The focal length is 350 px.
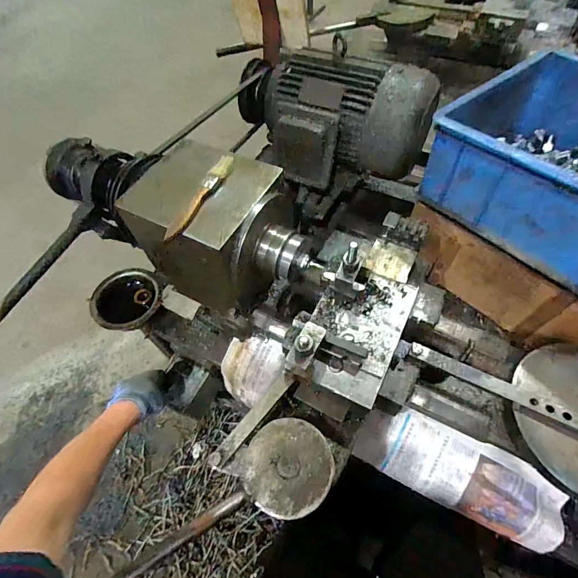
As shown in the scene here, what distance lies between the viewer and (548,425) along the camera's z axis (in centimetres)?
42.4

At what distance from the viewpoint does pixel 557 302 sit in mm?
514

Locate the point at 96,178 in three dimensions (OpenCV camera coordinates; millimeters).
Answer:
(-298, -171, 533)

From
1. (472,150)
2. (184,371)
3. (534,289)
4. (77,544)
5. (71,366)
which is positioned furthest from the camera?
(71,366)

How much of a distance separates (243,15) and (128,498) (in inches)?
57.54

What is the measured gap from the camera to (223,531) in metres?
1.052

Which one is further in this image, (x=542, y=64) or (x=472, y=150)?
(x=542, y=64)

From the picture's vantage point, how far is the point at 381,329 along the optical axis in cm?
44.4

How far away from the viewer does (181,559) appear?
1.056 metres

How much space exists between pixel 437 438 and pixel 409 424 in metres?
0.043

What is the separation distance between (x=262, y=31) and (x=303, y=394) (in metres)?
0.875

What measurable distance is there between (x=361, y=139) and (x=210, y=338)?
466 mm

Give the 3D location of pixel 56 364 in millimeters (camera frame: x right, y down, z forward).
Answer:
(-945, 308, 1408)

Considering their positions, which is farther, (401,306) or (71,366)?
(71,366)

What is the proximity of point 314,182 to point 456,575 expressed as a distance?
2.532ft

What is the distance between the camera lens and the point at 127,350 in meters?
1.457

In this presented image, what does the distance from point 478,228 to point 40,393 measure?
1641mm

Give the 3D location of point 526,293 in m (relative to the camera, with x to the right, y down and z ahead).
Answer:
(0.375, 0.007, 0.553)

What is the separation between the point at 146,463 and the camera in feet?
4.043

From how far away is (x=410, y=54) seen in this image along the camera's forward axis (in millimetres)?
1141

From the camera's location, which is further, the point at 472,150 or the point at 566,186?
the point at 472,150

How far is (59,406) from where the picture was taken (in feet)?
4.422

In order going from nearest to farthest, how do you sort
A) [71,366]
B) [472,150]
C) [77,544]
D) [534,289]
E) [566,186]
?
[566,186], [472,150], [534,289], [77,544], [71,366]
